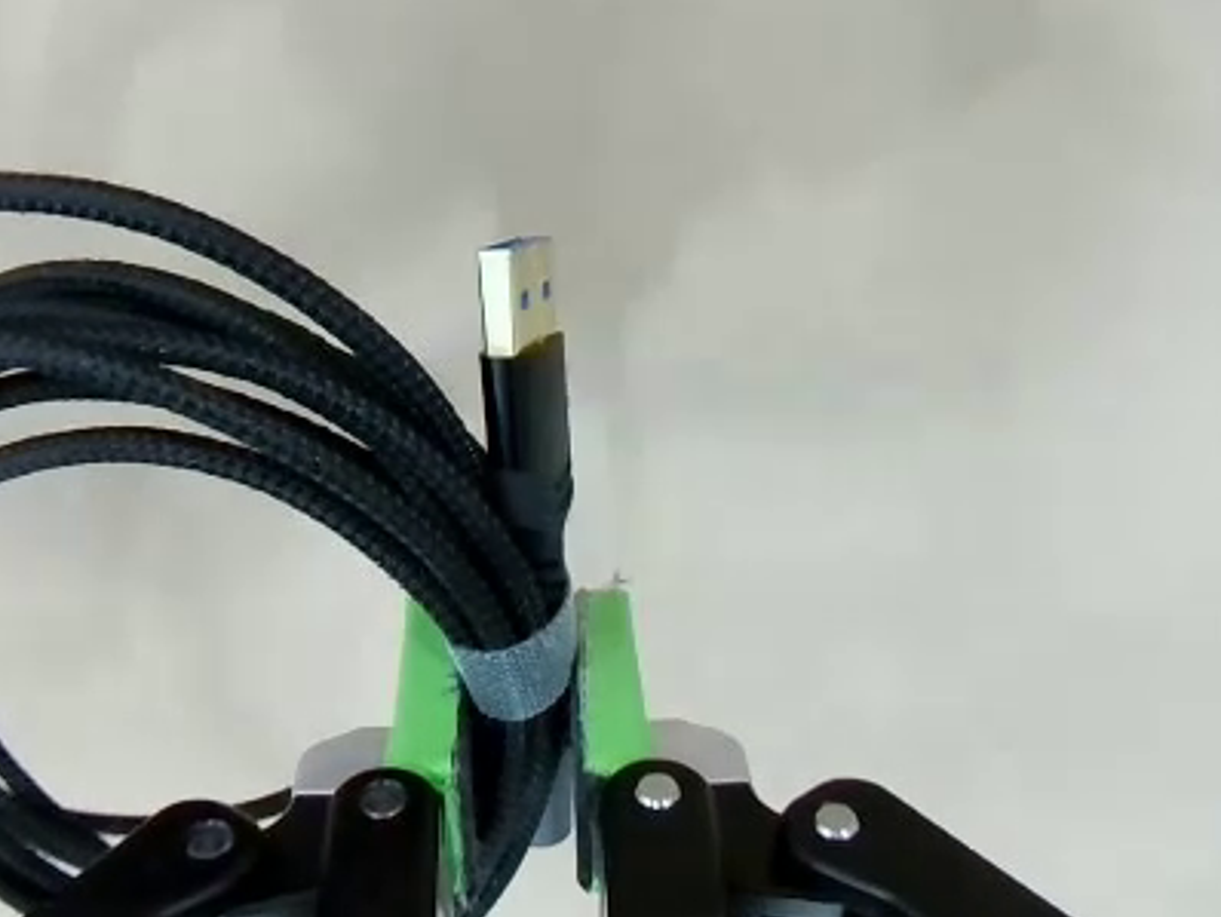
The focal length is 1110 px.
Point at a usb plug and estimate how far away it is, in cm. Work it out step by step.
Pixel: (513, 308)
Edges: (510, 240), (522, 350)
Size in pixels = √((522 − 510)² + (350 − 240)²) = 111 px
Physical size ≈ 1.2 cm
Depth = focal length × physical size / size in pixels = 1110 × 1.2 / 111 = 12.0 cm
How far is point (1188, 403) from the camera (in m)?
0.220
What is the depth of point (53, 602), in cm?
25.2
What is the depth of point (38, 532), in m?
0.242
